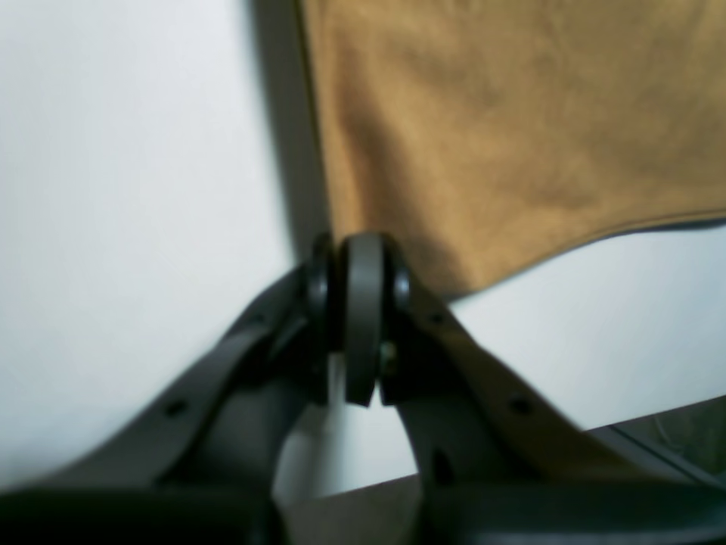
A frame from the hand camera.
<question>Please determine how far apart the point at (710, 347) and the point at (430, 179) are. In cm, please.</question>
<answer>20.2 cm</answer>
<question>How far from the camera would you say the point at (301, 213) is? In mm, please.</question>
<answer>114 mm</answer>
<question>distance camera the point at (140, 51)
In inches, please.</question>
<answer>3.6 in</answer>
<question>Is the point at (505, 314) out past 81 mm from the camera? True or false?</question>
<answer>true</answer>
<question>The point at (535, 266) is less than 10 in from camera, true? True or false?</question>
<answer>true</answer>
